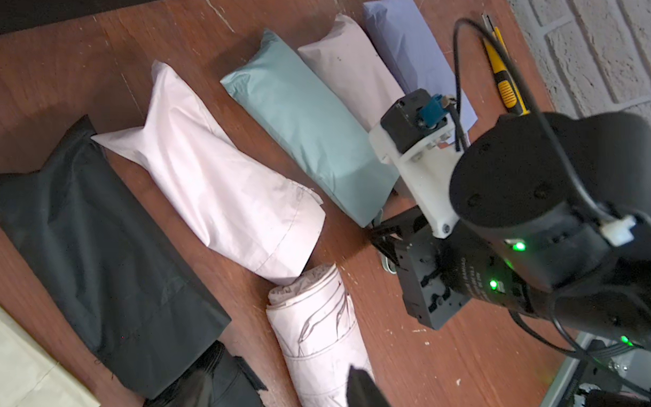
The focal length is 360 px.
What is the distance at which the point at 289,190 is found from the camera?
10.69 inches

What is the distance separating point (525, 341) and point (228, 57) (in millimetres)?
453

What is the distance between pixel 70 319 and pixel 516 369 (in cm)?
46.0

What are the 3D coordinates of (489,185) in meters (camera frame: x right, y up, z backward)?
(0.075, 0.009, -0.179)

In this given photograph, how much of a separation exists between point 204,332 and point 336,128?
0.599 ft

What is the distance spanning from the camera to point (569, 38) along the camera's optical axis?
61.1 cm

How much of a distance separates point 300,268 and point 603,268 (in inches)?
6.61

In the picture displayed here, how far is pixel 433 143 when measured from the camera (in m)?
0.266

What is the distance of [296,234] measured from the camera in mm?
267

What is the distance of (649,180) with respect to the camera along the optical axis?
14.9 centimetres

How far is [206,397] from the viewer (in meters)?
0.086

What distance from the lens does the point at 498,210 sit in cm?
17.0

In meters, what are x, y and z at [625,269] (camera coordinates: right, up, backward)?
(0.128, -0.026, -0.175)

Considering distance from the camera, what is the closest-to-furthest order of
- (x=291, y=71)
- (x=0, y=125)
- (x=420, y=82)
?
(x=0, y=125) < (x=291, y=71) < (x=420, y=82)

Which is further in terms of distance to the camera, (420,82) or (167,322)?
(420,82)

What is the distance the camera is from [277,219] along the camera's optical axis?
10.23 inches

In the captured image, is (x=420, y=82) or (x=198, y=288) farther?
(x=420, y=82)
